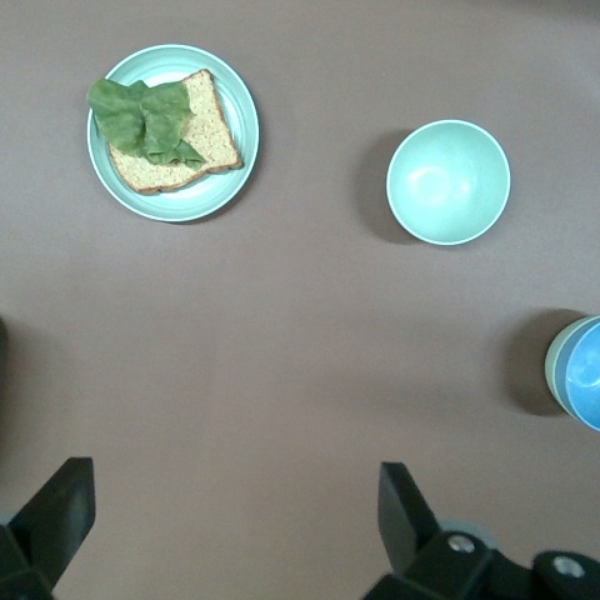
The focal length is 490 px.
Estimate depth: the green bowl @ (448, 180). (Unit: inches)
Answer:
Relative to the camera, the green bowl @ (448, 180) sits at a depth of 22.5 in.
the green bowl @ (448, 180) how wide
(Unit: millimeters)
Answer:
The width of the green bowl @ (448, 180) is 133 mm.
